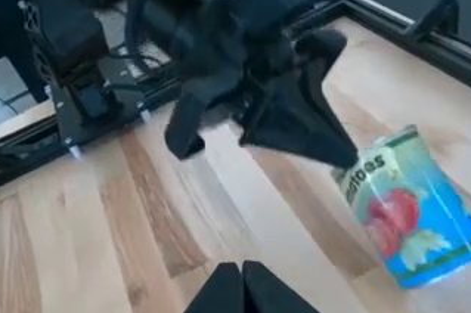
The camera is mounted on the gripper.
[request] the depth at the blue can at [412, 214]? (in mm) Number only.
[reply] 317
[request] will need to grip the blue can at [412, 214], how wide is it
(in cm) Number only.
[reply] 6.1
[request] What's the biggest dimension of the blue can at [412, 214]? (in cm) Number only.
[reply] 9.9
